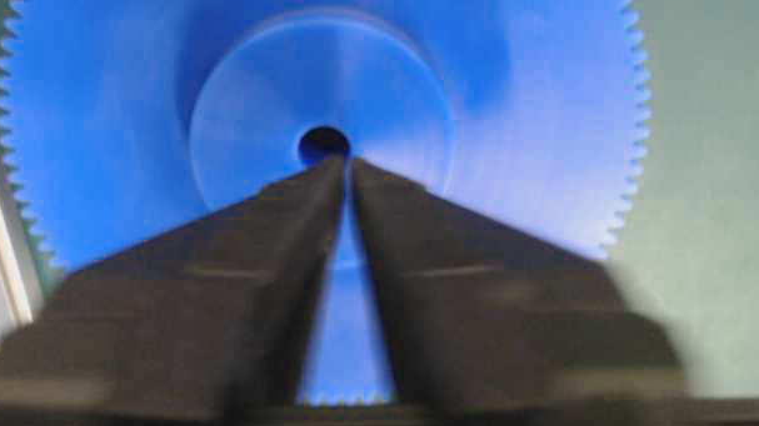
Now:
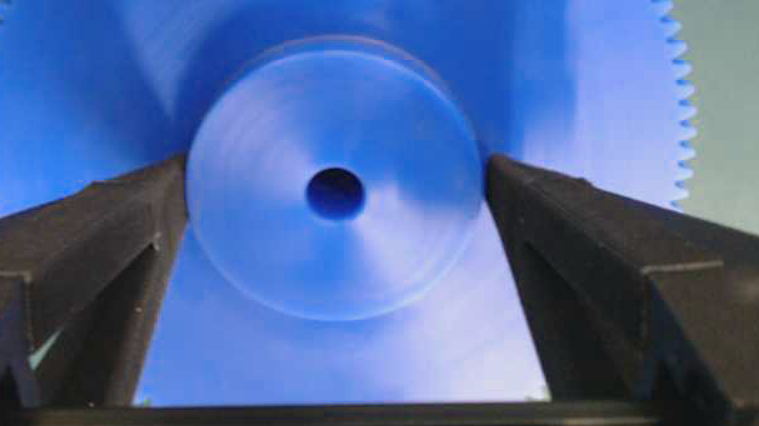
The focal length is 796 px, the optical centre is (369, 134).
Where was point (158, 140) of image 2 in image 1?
[163, 115]
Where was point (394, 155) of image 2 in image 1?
[373, 112]
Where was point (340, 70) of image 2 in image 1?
[318, 37]
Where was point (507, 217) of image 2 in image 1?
on the gripper
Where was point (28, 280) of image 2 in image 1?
on the gripper
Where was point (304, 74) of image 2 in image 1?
[286, 42]
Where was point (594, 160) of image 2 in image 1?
[558, 109]
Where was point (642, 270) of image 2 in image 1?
on the gripper
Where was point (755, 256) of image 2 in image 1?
on the gripper
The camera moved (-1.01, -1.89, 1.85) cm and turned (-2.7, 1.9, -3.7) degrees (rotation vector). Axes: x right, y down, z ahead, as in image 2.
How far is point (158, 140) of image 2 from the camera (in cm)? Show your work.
Same point in image 1: (163, 115)
Lens distortion: small
Without the rotation = (163, 115) rotated by (2.7, -1.9, 3.7) degrees = (137, 63)
Disparity in y = 63 − 140 = -77 px
Pixels from centre = 63 − 134 = -71 px
Depth = (focal length × move down − pixels from centre × move ahead) / disparity = (796 × (-1.89) − (-71) × 1.85) / (-77) = (-1504.44 − (-131.35)) / (-77) = -1373.09 / (-77) = 17.8 cm
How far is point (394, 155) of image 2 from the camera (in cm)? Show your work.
Same point in image 1: (373, 112)
Lens distortion: small
Without the rotation = (373, 112) rotated by (2.7, -1.9, 3.7) degrees = (349, 74)
Disparity in y = 74 − 155 = -81 px
Pixels from centre = 74 − 134 = -60 px
Depth = (focal length × move down − pixels from centre × move ahead) / disparity = (796 × (-1.89) − (-60) × 1.85) / (-81) = (-1504.44 − (-111)) / (-81) = -1393.44 / (-81) = 17.2 cm
